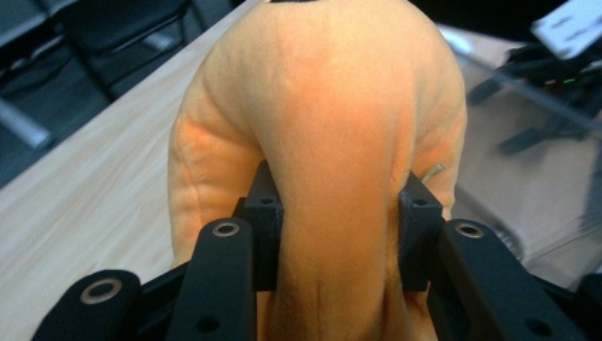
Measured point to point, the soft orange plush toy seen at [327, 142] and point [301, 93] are 14 mm apart.
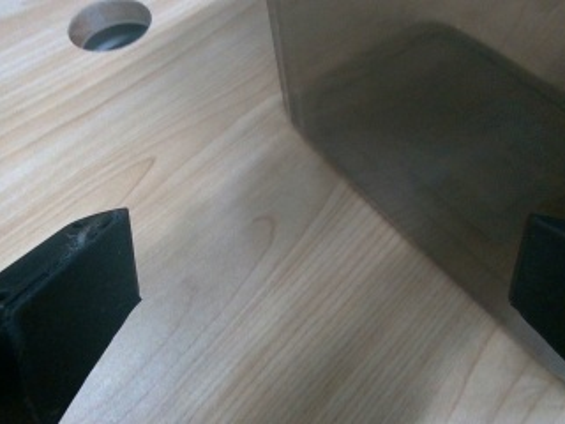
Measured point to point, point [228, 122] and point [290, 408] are 133 mm apart.
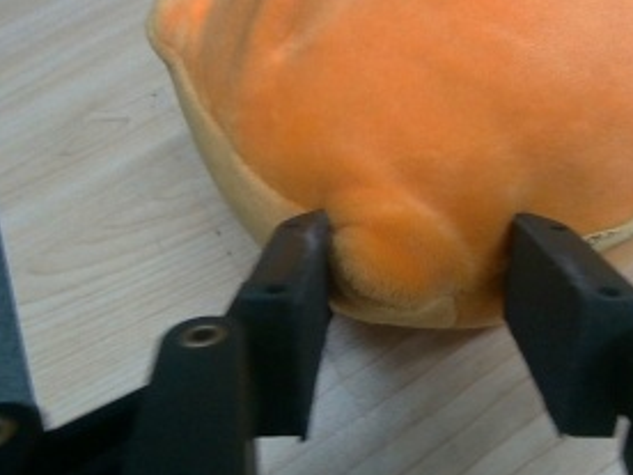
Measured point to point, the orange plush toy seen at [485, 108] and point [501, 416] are 84 mm apart.
